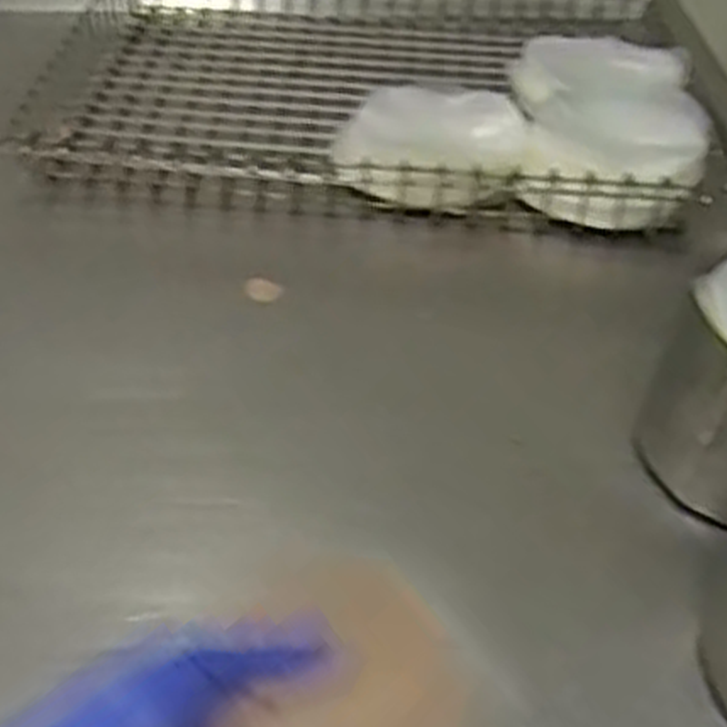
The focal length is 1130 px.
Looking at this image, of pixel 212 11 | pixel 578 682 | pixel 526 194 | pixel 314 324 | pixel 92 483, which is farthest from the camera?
pixel 212 11

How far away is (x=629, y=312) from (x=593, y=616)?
0.916 feet

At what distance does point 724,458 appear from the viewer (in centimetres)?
57.8

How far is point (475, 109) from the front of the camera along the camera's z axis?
0.874 metres

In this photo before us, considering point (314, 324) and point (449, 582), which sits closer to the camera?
point (449, 582)

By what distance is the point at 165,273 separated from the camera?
2.474 feet

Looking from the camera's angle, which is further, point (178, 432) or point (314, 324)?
point (314, 324)

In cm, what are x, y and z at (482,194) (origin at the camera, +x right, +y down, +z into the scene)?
(8.3, -11.9, 80.0)

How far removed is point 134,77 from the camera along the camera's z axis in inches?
39.09

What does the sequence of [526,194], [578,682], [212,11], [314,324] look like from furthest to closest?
[212,11]
[526,194]
[314,324]
[578,682]

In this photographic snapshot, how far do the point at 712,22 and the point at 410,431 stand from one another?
1867 millimetres

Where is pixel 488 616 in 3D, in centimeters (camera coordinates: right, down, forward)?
(6.0, 12.1, 53.5)

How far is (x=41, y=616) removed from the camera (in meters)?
0.545

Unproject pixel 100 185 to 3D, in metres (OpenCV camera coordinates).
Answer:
(-0.196, -0.132, 0.844)

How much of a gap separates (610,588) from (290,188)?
1.343 ft

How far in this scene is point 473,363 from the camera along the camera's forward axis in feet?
2.318

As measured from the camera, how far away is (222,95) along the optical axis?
98.5 centimetres

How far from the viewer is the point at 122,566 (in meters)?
0.566

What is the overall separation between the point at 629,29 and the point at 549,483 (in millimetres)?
667

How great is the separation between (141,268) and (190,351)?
0.105m

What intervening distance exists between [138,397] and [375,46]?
1.860 ft

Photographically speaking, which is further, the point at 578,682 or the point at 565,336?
the point at 565,336

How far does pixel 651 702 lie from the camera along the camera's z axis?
0.511m
